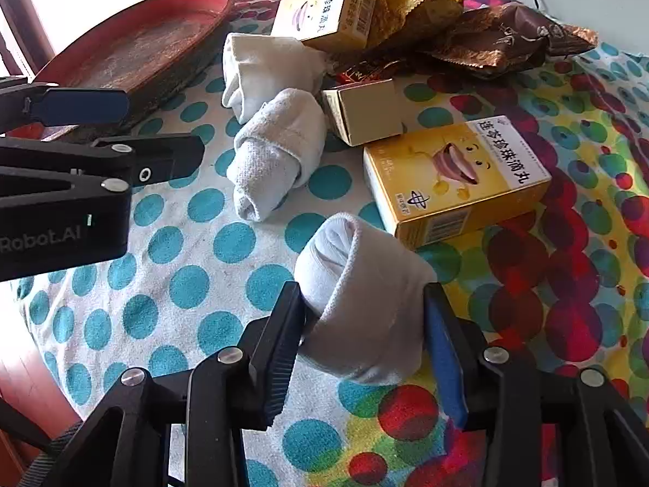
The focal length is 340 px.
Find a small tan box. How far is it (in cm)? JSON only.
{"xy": [361, 111], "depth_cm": 15.7}
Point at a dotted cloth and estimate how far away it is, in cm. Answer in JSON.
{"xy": [646, 267], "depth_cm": 14.8}
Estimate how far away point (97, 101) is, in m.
0.127
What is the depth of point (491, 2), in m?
0.328
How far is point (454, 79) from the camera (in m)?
0.250
